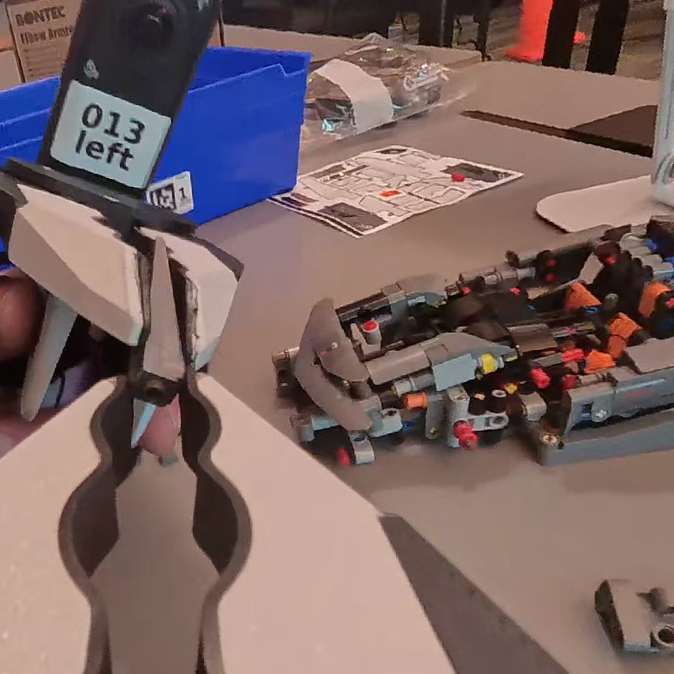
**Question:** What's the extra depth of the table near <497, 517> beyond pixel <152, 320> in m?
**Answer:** Approx. 0.150 m

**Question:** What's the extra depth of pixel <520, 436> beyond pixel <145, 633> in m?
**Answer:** Approx. 0.103 m

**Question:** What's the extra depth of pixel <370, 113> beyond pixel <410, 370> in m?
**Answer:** Approx. 0.430 m

